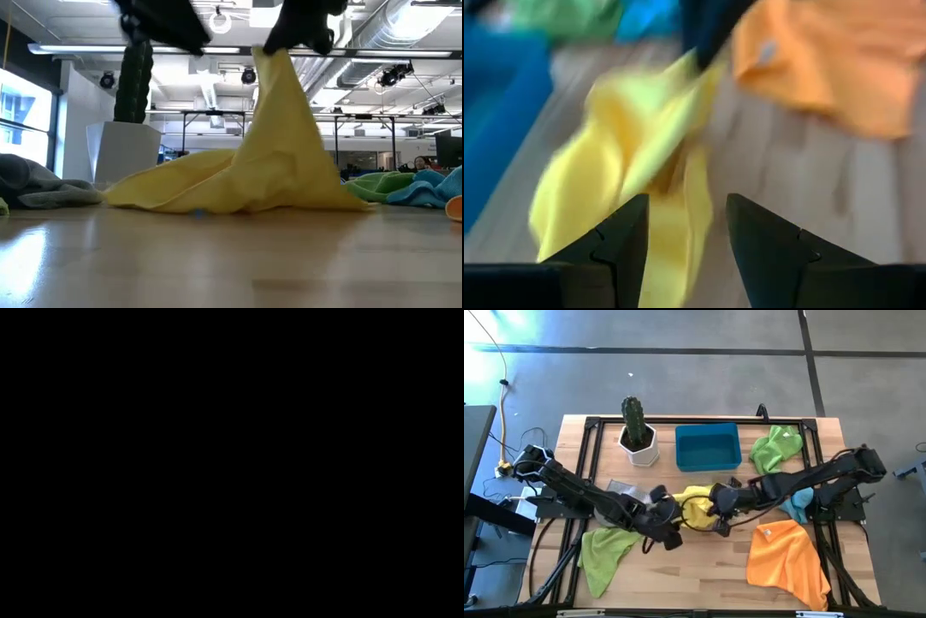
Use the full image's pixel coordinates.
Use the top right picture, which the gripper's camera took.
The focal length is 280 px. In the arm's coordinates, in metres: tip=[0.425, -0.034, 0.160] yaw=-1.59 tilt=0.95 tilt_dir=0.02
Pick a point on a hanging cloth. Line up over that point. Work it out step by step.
Hanging cloth: pixel (639, 147)
Going straight down, the gripper lands at: (688, 281)
Gap right in the picture ≈ -0.032 m
Gap up in the picture ≈ 0.071 m
Picture right, in the arm's axes = (cos(yaw), sin(yaw)) = (cos(-1.59), sin(-1.59)) = (-0.019, -1.000)
Picture up, in the arm's axes = (-sin(yaw), cos(yaw)) = (1.000, -0.019)
Move = gap right · picture right + gap up · picture up = -0.032 · (-0.019, -1.000) + 0.071 · (1.000, -0.019) = (0.072, 0.031) m
Target = tip + move = (0.425, -0.034) + (0.072, 0.031) = (0.497, -0.003) m
Length of the move = √(0.072² + 0.031²) = 0.078 m
Lined up already (within 0.02 m)? 0.078 ≥ 0.02, so no
